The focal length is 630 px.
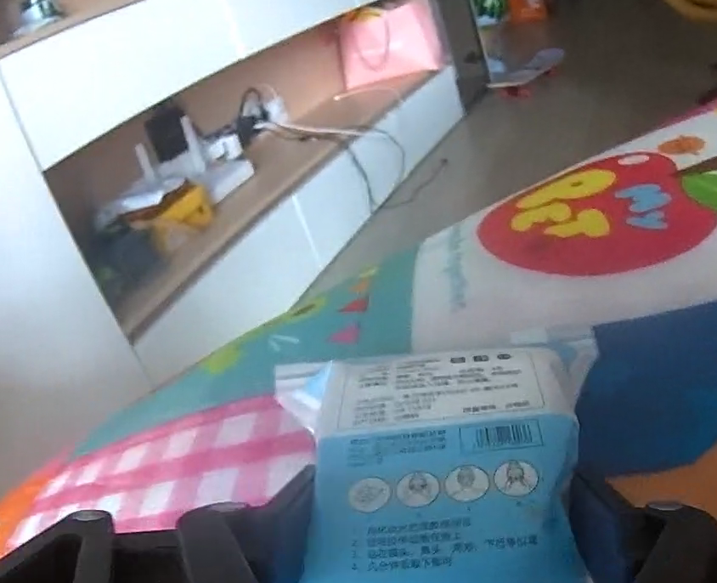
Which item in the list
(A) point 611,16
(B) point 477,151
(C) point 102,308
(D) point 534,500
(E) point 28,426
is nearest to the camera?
(D) point 534,500

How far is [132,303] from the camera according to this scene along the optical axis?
1106 millimetres

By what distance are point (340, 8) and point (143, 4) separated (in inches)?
27.35

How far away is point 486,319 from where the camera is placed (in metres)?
0.246

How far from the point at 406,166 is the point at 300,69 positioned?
47.9 centimetres

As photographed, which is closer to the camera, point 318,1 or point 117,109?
point 117,109

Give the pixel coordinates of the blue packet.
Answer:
(447, 485)

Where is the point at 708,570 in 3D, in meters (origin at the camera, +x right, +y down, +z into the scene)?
(0.047, 0.038, 0.071)

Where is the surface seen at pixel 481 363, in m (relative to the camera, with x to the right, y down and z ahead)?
(0.031, 0.018, 0.157)

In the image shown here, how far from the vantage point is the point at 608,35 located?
9.204ft

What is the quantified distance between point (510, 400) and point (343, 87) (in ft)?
6.821

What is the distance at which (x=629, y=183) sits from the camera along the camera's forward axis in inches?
11.68

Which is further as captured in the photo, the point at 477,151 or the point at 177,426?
the point at 477,151

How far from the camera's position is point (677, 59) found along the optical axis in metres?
2.211

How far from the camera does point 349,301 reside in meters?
0.297

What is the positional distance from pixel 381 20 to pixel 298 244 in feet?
3.111

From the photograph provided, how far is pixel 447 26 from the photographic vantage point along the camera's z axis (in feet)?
7.415

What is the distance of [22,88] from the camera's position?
0.850m
